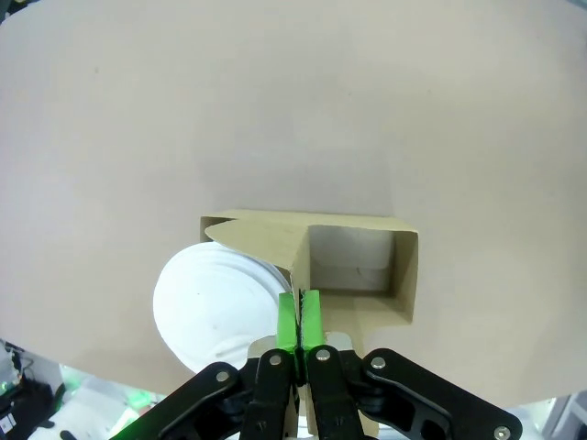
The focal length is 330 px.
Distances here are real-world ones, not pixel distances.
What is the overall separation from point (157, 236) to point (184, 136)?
12.2cm

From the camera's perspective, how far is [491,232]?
338mm

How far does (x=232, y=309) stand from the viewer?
19.9 cm

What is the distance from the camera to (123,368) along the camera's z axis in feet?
1.288

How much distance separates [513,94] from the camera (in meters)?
0.320

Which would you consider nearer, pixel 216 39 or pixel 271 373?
pixel 271 373

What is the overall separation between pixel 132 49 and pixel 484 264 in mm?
510

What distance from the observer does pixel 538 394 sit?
1.145 feet

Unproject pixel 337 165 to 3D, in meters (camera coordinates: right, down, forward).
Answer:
(0.047, -0.063, 0.347)

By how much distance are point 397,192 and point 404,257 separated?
7.0 centimetres

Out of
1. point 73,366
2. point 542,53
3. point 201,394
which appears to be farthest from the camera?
point 73,366

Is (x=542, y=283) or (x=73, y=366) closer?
(x=542, y=283)

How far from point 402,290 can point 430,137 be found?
0.168m

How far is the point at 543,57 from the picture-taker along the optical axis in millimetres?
309

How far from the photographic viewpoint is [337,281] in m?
0.358

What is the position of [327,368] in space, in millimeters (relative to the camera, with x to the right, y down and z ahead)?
(11, 45, 97)

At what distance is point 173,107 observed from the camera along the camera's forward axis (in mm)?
356

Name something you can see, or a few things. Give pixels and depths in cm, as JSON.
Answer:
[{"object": "cup lid", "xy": [215, 307], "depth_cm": 20.2}]
